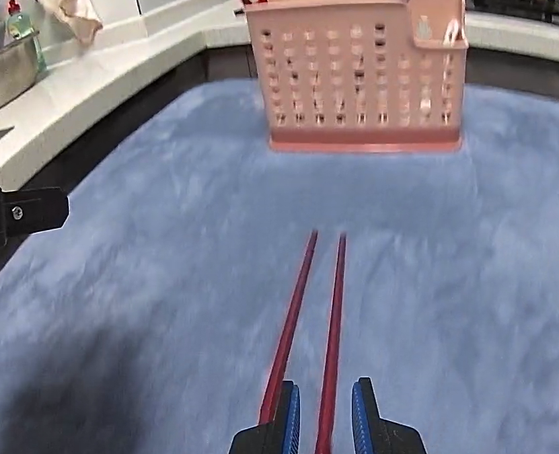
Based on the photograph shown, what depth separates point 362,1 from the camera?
29.0 centimetres

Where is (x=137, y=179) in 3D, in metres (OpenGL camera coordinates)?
(-0.149, 0.053, -0.420)

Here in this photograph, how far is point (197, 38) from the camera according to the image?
735 mm

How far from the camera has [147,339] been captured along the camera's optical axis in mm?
254

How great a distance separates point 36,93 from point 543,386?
33.97 inches

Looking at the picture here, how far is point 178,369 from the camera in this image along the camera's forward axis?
233 mm

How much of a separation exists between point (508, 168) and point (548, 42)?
40.0cm

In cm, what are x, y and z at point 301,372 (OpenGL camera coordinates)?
(1.1, -7.9, -21.7)

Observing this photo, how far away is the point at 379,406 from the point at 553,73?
0.668 m

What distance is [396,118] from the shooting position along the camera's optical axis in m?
0.355

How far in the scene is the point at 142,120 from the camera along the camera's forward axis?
0.646 m

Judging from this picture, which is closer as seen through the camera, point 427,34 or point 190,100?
point 427,34

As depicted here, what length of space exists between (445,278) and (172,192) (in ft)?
0.839

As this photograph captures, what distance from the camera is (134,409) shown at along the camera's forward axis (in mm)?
216

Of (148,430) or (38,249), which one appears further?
(38,249)

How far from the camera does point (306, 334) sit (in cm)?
23.6

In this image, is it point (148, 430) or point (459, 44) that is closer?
point (148, 430)

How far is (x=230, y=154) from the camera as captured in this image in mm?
420

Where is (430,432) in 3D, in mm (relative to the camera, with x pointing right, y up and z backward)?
(73, -99, -176)

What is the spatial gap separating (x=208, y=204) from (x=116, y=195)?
11.9 centimetres

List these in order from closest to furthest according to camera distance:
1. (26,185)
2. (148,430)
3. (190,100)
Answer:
1. (148,430)
2. (26,185)
3. (190,100)

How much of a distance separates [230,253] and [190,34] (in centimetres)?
58.8

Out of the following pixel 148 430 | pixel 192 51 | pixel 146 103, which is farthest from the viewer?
pixel 192 51
